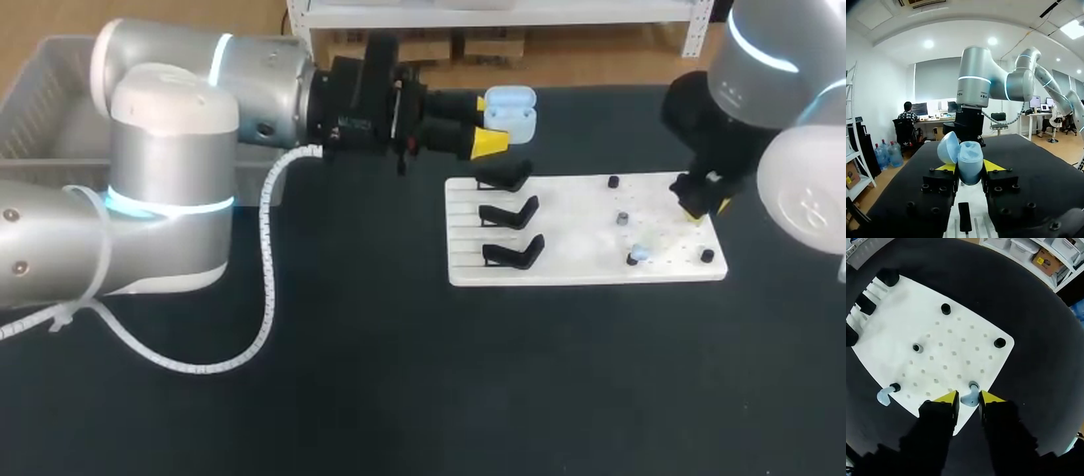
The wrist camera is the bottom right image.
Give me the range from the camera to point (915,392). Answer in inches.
5.1

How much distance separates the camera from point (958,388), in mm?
133

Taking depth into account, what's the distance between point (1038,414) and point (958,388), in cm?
13.9

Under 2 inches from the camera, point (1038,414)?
no

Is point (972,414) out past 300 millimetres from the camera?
no

